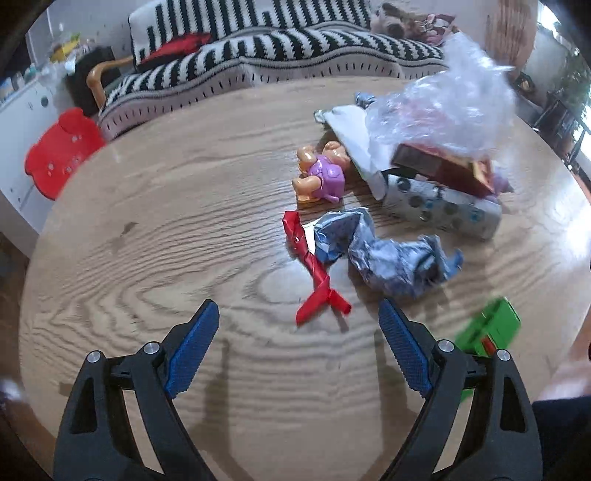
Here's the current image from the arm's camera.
Input: Determine whether the purple dress @ (321, 173) is positioned farther from the camera than the crumpled blue-and-silver wrapper @ (384, 255). Write 1 for yes and 0 for no.
Output: 1
Input: How far does the red ribbon @ (314, 266) sit from the round wooden table @ (147, 241)? Answer in a sentence.
Output: Measured point to point, the round wooden table @ (147, 241) and the red ribbon @ (314, 266) are 14.9 centimetres apart.
Input: What's the range from the camera to the dotted white box @ (443, 211)? Answer in a sentence.
Output: The dotted white box @ (443, 211) sits 14.6 centimetres from the camera.
Input: Q: distance between the purple dress @ (321, 173) and the dark red box @ (443, 166)? Answer in a sentence.
Output: Measured point to point, the purple dress @ (321, 173) and the dark red box @ (443, 166) are 9.6 centimetres apart.
Input: What's the distance between the point at (131, 102) and the point at (166, 278)? Answer in a sentence.
Output: The 3D distance between the point at (131, 102) and the point at (166, 278) comes to 80.0 centimetres.
Input: For the red ribbon @ (314, 266) and the round wooden table @ (147, 241), whose distance to the camera is larger? Answer in a sentence.
Output: Of the red ribbon @ (314, 266) and the round wooden table @ (147, 241), the one with the larger depth is the round wooden table.
Input: What depth does the camera see the dark red box @ (443, 166) at? Answer in a sentence.
Output: The range from the camera to the dark red box @ (443, 166) is 13.9 centimetres.
